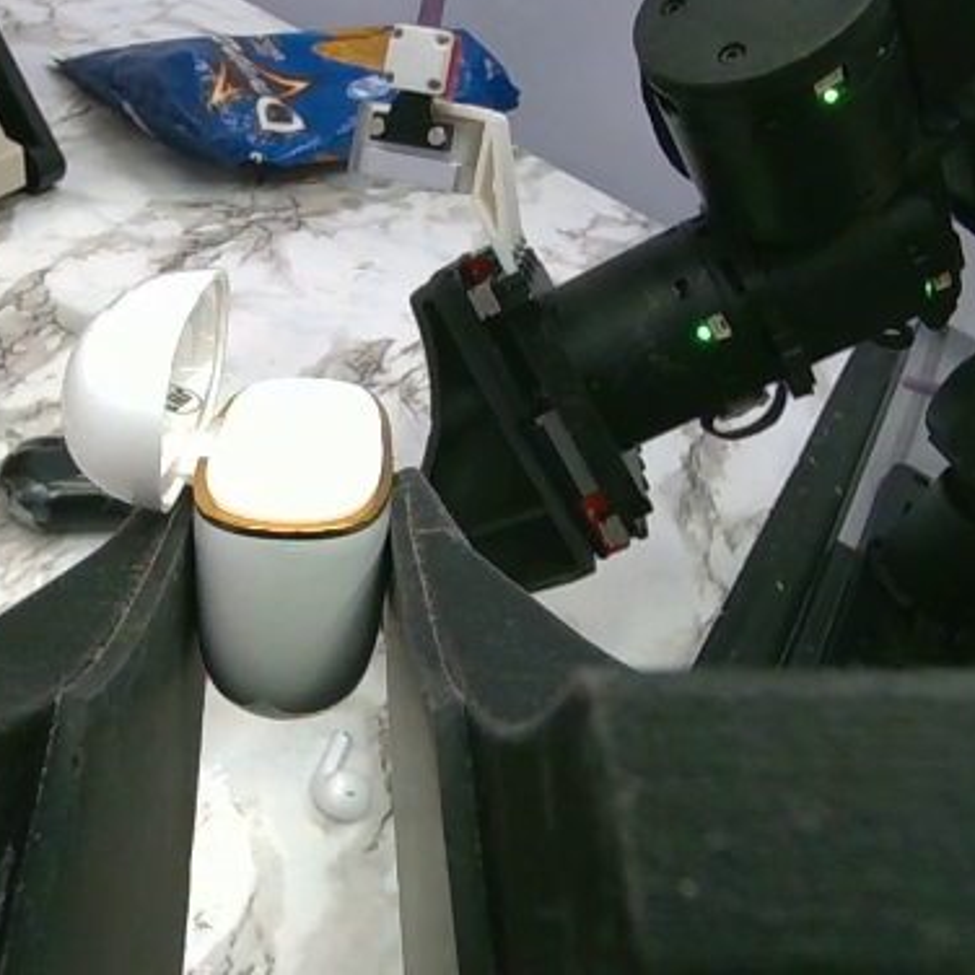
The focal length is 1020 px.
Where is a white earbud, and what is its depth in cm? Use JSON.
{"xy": [340, 792], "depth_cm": 33.7}
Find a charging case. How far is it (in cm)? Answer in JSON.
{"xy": [289, 468], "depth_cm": 11.4}
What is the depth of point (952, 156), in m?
0.263
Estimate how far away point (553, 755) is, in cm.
4.0
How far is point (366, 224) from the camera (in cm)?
63.3
